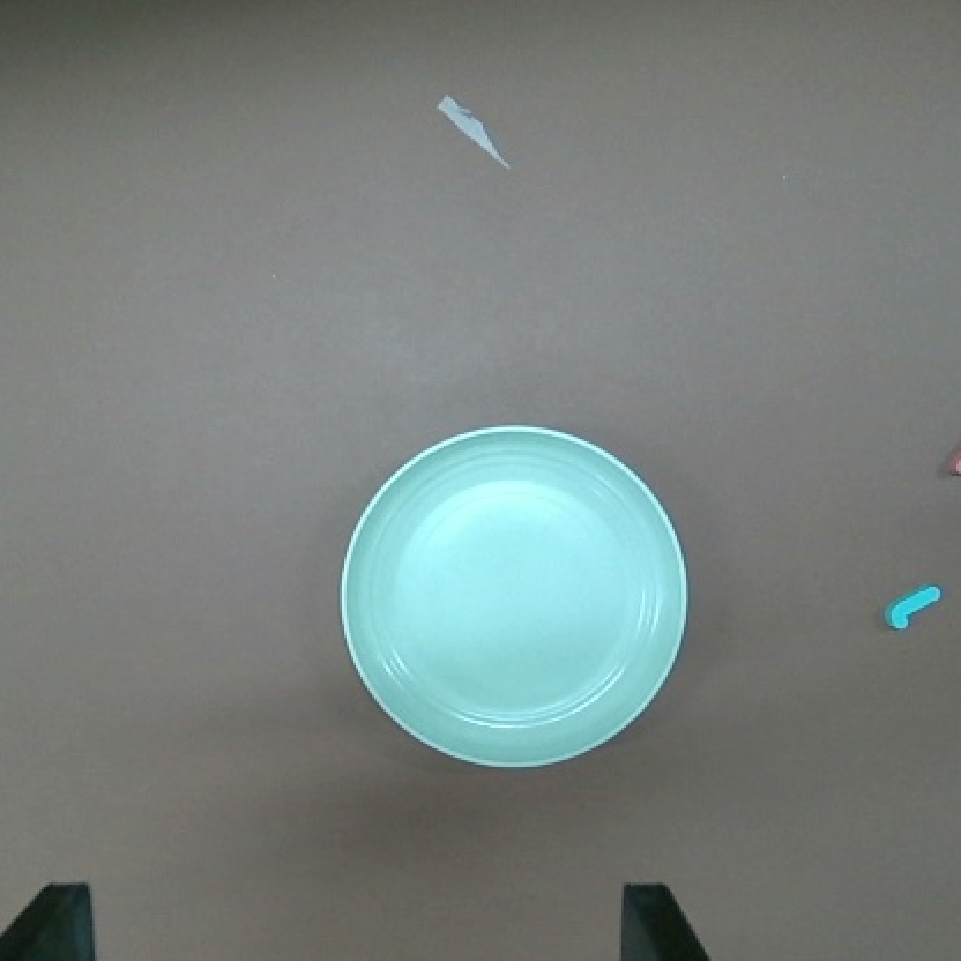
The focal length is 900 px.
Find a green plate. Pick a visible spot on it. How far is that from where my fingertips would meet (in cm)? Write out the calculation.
Where the fingertips would meet: pixel (359, 902), depth ≈ 16.4 cm
Green plate: pixel (513, 576), depth ≈ 53.2 cm
Ahead = object depth − fingertip depth = 53.2 − 16.4 = 36.8 cm
Right of the fingertips ≈ 6.8 cm
Down from the fingertips ≈ -5.5 cm
Total distance = √(ahead² + right² + down²) = √(36.8² + 6.8² + (-5.5)²) = 37.8 cm
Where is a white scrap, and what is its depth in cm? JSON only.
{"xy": [472, 128], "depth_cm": 51.5}
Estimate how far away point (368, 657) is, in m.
0.521
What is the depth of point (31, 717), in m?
0.556
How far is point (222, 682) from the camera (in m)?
0.550
